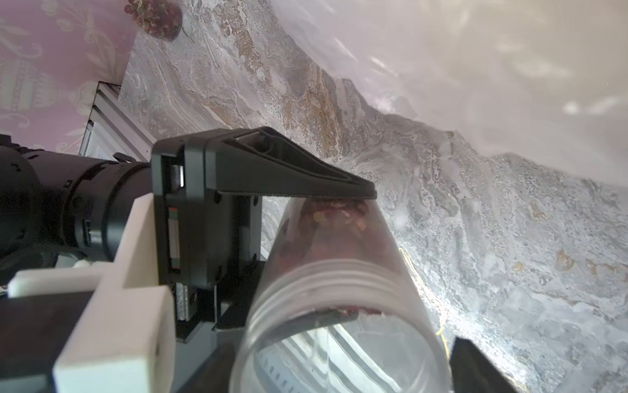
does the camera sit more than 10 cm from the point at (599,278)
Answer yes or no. Yes.
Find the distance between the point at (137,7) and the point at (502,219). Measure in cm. 52.1
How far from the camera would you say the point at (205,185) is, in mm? 146
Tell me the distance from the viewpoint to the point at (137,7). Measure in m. 0.442
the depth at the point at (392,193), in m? 0.314
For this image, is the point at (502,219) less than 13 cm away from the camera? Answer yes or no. No.
